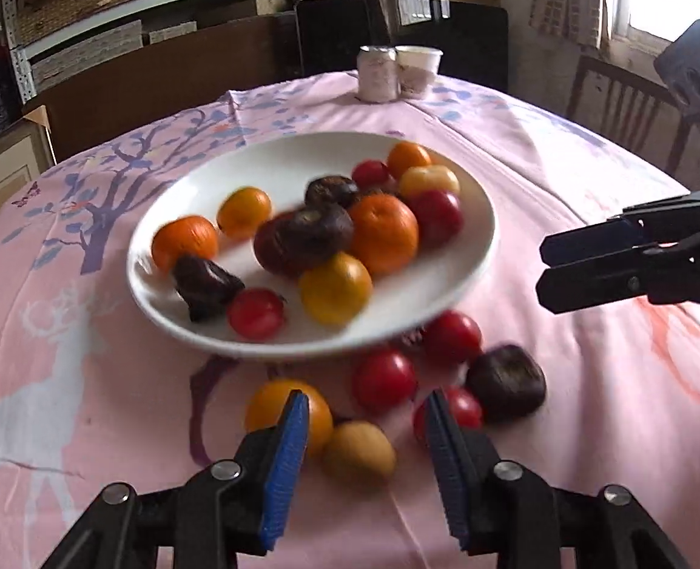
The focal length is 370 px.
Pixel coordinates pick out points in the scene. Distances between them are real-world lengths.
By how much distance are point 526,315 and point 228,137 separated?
16.83 inches

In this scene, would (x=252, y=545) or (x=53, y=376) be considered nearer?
(x=252, y=545)

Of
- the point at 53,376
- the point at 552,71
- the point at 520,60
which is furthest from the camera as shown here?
the point at 520,60

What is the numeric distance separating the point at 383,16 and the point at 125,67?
879 millimetres

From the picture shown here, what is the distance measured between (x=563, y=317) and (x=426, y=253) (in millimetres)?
100

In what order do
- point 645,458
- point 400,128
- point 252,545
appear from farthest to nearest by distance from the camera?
point 400,128
point 645,458
point 252,545

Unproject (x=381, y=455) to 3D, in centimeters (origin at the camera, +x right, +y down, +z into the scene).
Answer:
(1.2, 6.7, 13.6)

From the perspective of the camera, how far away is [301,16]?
0.973 meters

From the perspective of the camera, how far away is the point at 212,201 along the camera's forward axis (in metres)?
0.297

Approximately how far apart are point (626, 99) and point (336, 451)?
106.5 cm

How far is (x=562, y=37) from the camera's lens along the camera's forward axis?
112.4cm

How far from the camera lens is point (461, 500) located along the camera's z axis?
6.8cm

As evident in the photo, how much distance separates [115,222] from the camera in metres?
0.321

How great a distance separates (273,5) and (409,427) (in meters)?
1.426

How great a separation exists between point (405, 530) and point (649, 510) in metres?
0.120

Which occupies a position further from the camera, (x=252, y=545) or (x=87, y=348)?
(x=87, y=348)

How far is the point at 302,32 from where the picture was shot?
1008mm

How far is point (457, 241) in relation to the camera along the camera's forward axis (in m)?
0.243

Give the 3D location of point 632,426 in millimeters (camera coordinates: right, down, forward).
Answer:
(149, 72, 145)

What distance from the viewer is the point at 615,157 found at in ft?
1.267

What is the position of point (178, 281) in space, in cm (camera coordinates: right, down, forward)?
(-9.4, -0.3, 18.8)

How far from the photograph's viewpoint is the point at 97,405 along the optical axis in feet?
0.570
